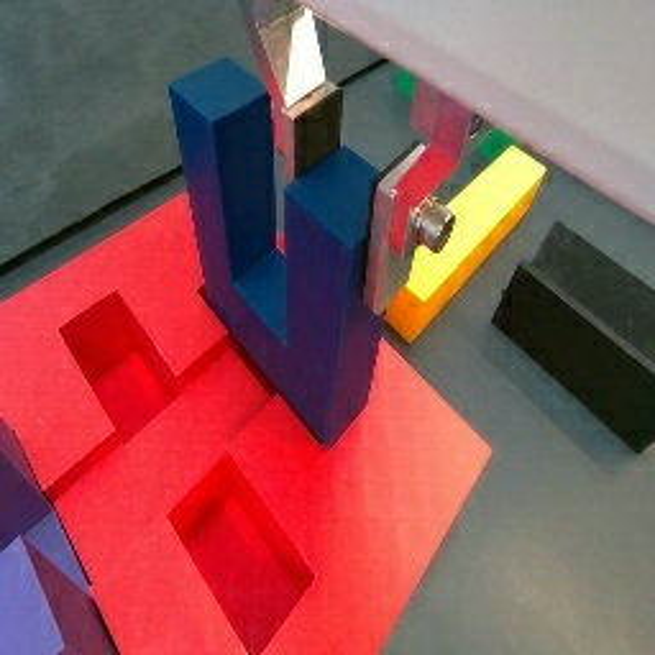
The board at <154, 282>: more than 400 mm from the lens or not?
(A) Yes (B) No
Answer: (B) No
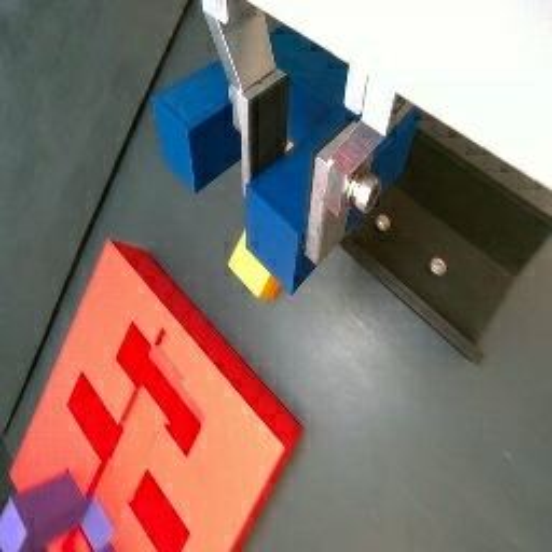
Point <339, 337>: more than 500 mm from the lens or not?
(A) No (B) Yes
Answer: (A) No
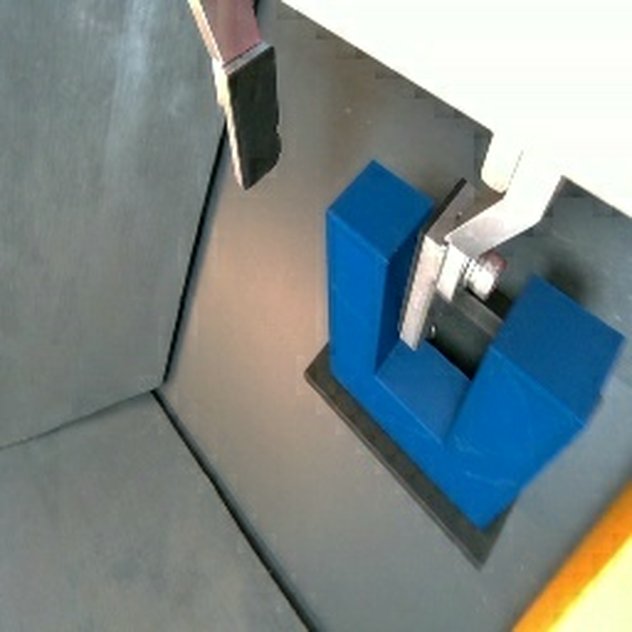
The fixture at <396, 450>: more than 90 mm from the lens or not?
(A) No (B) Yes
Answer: (B) Yes
